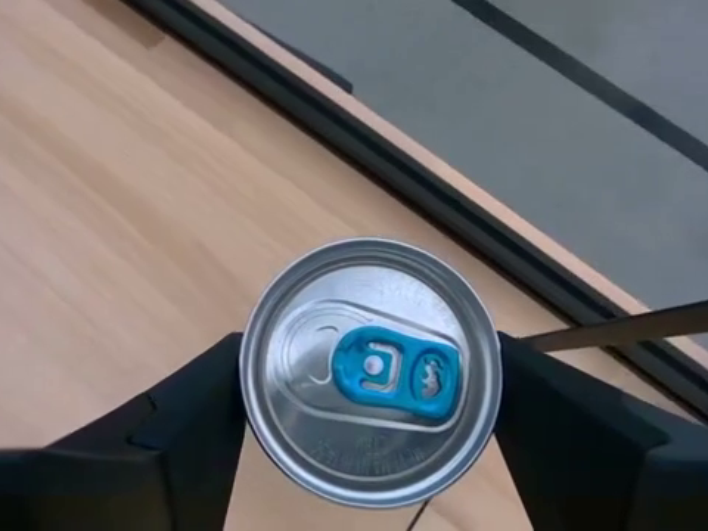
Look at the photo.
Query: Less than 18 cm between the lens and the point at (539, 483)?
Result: Yes
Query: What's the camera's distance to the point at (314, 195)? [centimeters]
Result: 28.8
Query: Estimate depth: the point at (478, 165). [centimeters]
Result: 130.1
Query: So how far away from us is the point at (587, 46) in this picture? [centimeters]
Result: 148.3
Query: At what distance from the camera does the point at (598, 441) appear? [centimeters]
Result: 6.8
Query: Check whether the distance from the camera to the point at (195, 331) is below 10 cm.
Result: No
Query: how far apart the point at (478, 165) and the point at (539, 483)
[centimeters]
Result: 129.1
